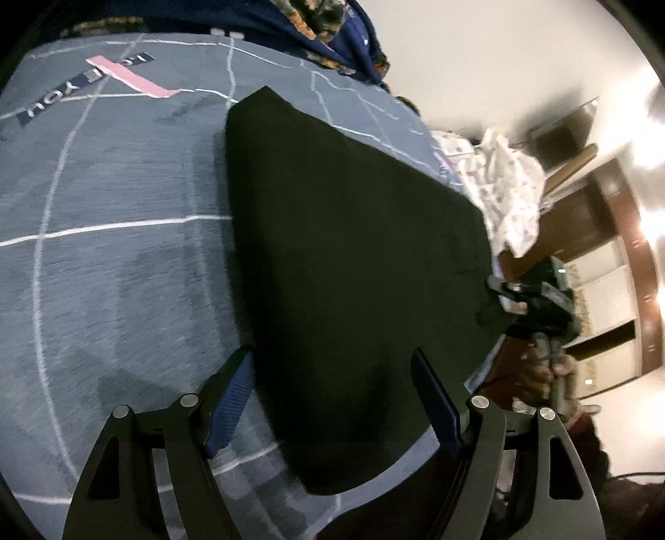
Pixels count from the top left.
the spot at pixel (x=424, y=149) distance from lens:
0.445 meters
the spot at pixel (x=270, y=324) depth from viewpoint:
0.112 meters
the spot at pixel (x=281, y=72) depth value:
0.226 meters
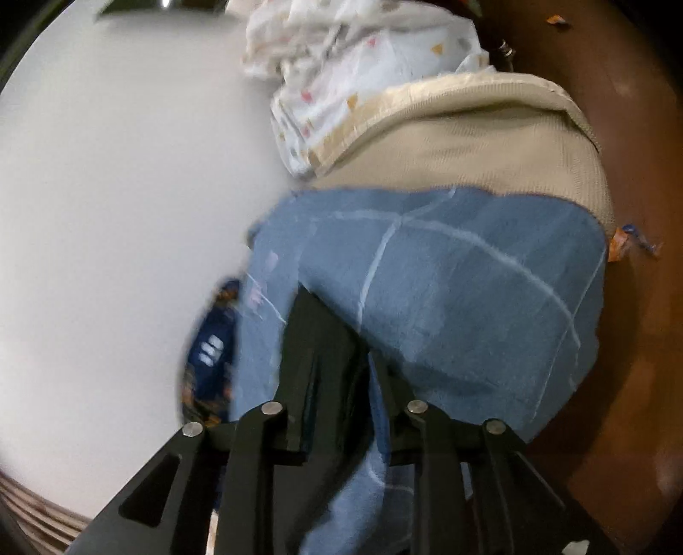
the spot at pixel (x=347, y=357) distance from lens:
0.145 meters
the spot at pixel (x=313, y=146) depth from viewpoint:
0.468 meters
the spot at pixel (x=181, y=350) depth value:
0.664 meters
